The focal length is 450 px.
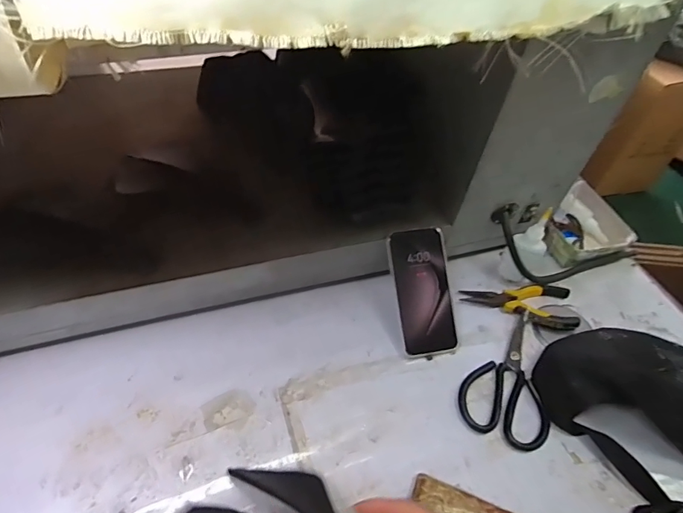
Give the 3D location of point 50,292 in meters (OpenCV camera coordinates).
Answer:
(-0.332, 0.041, 0.497)

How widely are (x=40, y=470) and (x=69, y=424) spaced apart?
0.163 ft

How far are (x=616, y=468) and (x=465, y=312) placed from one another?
0.237 metres

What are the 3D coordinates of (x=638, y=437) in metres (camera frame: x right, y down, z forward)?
(0.349, 0.213, 0.552)

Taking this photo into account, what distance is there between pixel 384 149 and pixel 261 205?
0.175 meters

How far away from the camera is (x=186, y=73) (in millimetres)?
725

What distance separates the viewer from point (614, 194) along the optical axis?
83.96 inches

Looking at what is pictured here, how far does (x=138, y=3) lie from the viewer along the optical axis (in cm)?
26.2

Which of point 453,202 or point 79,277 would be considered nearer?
point 79,277

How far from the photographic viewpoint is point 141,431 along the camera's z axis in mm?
492

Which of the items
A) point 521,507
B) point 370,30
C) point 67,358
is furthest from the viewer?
point 67,358

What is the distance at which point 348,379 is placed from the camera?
1.833 ft

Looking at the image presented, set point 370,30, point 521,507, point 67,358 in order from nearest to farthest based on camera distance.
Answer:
1. point 370,30
2. point 521,507
3. point 67,358

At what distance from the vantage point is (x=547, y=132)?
53.8 cm

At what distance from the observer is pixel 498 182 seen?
58.7cm

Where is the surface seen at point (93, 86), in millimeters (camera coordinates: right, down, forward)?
(-381, -261, 671)

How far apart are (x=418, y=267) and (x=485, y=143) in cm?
17.1

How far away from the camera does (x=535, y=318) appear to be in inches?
24.76

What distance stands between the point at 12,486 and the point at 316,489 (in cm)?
30.9

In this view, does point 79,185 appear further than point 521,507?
Yes

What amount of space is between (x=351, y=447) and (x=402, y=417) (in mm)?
71

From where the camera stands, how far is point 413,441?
0.518m
